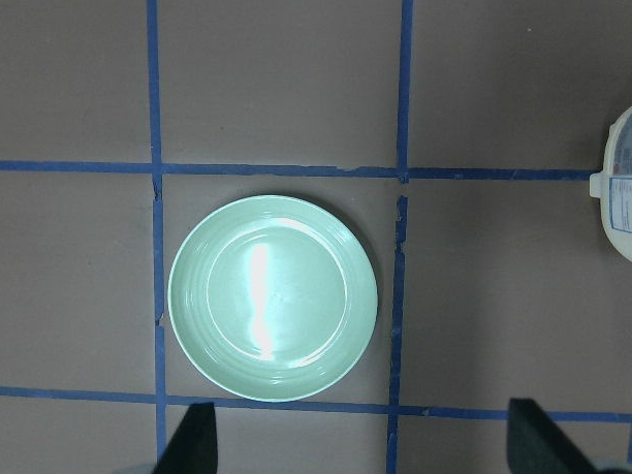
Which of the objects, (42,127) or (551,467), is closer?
(551,467)

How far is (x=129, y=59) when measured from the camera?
46.8 cm

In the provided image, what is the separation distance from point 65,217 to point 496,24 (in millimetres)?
461

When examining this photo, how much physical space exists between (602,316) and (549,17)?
29.1 centimetres

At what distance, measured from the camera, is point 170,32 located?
463mm

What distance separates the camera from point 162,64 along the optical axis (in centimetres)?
46.7

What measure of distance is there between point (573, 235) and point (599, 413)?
0.18 m

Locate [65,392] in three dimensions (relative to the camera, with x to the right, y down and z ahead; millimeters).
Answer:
(-268, 167, 514)

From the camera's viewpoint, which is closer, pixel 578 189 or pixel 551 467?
pixel 551 467

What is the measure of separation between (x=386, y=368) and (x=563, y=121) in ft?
0.96

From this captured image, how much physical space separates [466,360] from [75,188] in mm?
431

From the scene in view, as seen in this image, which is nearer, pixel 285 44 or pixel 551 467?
pixel 551 467

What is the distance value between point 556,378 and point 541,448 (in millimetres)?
409

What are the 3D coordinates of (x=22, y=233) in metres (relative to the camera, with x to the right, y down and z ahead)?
(-0.303, -0.003, 0.496)

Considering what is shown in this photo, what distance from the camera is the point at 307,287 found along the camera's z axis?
0.48m

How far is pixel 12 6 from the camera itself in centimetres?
47.0

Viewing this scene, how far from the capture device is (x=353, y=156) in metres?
0.47

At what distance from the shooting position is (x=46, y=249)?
1.628 feet

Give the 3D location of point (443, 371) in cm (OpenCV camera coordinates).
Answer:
(13.0, 13.7, 48.5)

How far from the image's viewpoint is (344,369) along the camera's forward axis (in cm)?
47.6

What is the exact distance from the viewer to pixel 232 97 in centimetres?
46.7
